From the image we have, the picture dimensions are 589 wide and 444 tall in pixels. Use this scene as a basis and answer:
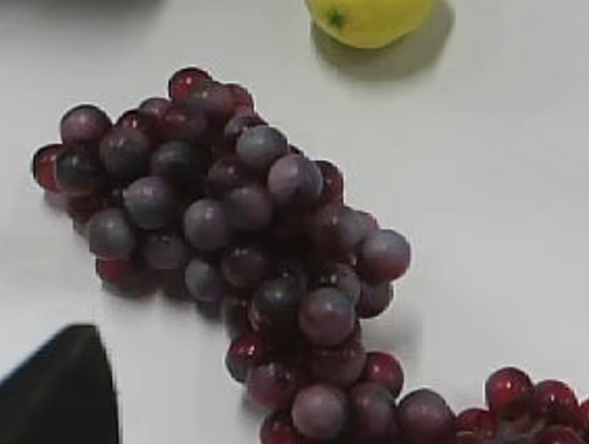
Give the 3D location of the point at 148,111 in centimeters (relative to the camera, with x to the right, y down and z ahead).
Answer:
(-5.5, -4.2, 39.4)

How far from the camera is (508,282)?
0.410 metres

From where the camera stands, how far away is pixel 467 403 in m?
0.382

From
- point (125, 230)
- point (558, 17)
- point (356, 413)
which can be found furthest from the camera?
point (558, 17)

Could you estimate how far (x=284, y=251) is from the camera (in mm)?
371

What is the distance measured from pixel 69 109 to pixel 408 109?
149 mm

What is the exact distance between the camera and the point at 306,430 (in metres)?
0.331

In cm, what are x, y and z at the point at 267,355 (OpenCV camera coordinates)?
(-0.9, 4.6, 35.7)

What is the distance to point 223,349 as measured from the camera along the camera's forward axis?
0.388m

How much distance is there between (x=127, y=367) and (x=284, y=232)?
3.03 inches

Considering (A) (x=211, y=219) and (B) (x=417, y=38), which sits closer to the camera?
(A) (x=211, y=219)

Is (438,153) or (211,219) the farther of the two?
(438,153)

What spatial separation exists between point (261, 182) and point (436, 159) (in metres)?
0.112

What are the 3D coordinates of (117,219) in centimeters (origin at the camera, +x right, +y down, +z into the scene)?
(-6.4, -0.1, 38.4)

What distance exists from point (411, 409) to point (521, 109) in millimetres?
186

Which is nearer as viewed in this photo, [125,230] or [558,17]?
[125,230]

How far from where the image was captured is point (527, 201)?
17.20 inches

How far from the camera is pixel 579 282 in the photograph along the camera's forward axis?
411mm

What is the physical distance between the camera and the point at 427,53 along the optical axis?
488 mm

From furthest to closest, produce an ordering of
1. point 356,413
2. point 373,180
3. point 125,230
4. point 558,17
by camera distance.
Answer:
point 558,17
point 373,180
point 125,230
point 356,413

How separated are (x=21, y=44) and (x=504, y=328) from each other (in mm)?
251

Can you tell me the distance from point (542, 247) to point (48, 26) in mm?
247

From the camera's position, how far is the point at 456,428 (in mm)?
345
